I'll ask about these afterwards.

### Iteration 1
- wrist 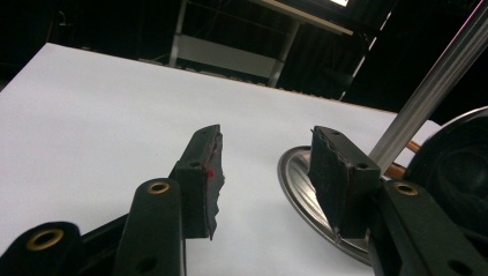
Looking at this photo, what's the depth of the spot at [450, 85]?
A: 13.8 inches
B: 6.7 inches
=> B
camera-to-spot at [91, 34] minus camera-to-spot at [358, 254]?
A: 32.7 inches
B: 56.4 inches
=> B

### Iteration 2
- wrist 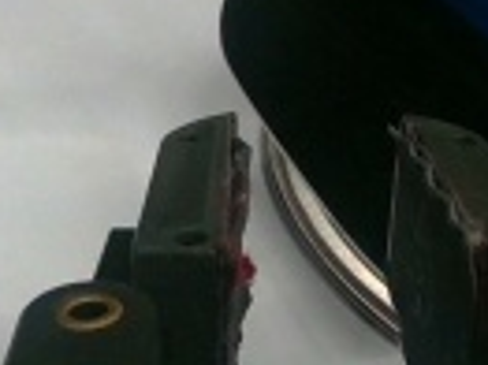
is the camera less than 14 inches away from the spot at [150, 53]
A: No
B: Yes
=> B
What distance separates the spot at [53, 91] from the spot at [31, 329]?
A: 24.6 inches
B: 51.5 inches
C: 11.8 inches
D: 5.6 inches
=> D
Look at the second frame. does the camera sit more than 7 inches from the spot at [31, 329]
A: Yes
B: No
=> B
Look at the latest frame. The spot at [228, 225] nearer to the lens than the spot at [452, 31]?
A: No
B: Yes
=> B

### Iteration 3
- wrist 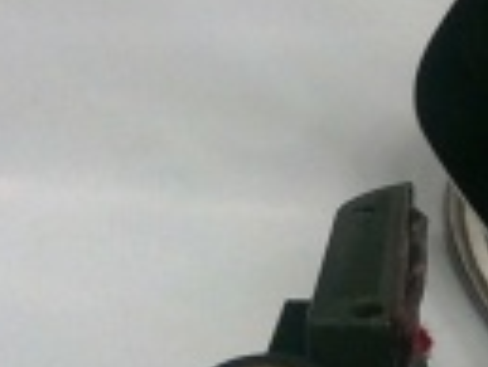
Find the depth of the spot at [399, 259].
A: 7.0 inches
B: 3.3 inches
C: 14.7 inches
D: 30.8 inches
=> B
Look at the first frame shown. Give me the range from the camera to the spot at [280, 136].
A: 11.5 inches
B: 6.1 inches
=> A
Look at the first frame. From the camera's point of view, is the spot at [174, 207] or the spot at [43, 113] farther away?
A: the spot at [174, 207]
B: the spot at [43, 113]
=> B
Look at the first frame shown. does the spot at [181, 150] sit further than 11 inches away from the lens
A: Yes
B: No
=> B
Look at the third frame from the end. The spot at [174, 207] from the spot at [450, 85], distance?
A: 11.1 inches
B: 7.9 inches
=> B
